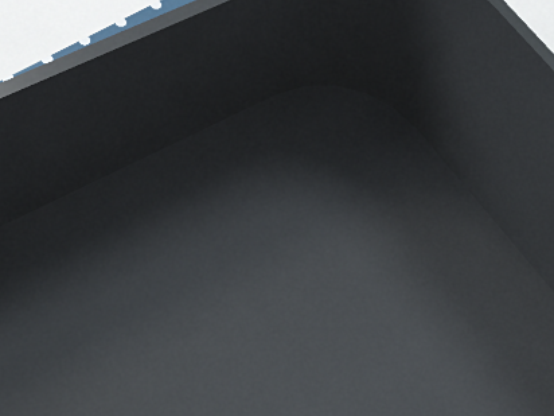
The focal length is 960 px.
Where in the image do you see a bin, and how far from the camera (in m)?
(252,308), 0.263 m

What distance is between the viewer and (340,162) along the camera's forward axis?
293 mm

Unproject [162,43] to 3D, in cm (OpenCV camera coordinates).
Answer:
(-2.8, -4.0, 23.6)

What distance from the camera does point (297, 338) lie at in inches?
10.28

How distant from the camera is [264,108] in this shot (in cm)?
29.7

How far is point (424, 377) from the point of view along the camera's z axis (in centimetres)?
26.3

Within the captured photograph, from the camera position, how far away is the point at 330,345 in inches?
10.32

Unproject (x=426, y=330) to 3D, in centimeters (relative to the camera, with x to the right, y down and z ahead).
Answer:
(4.1, 3.4, 27.0)

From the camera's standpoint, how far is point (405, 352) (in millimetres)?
266

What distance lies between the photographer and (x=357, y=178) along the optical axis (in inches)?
11.46

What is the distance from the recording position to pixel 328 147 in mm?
295
